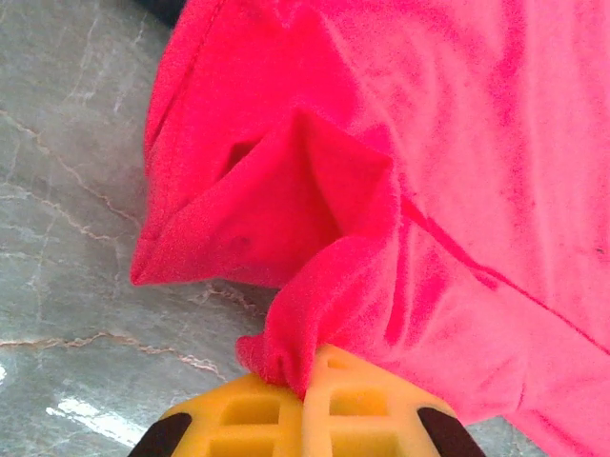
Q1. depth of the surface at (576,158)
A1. roughly 20.8 cm

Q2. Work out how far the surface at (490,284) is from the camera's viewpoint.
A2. roughly 18.2 cm

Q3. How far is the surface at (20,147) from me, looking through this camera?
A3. roughly 11.0 cm

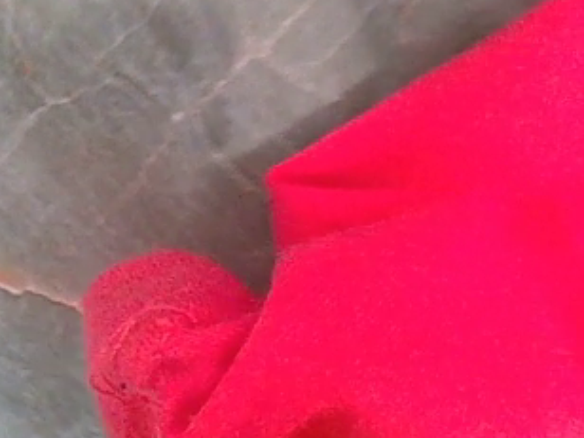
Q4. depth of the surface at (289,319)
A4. roughly 10.4 cm

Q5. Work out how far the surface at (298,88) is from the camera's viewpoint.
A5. roughly 11.4 cm

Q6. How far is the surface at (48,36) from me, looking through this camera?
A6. roughly 10.6 cm

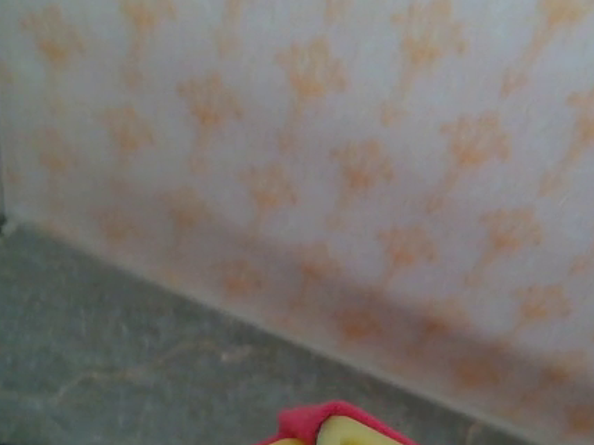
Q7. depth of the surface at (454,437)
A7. roughly 56.9 cm

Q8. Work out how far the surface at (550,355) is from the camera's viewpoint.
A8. roughly 55.1 cm

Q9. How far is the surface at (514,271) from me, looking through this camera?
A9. roughly 50.1 cm

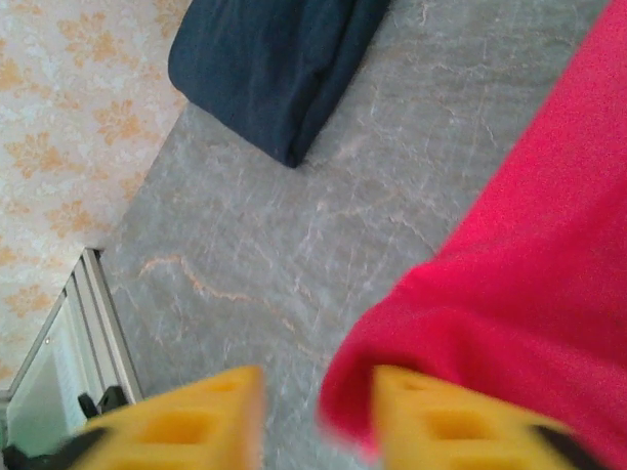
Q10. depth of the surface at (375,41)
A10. roughly 28.2 cm

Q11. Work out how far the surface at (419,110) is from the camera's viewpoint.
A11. roughly 24.7 cm

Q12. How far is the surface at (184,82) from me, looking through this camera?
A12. roughly 37.4 cm

